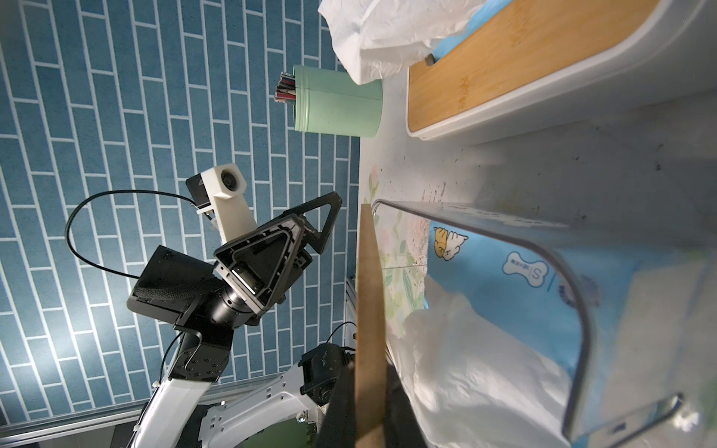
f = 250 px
What's the physical length of the green cup?
About 0.153 metres.
depth from camera for the green cup
About 0.443 metres.
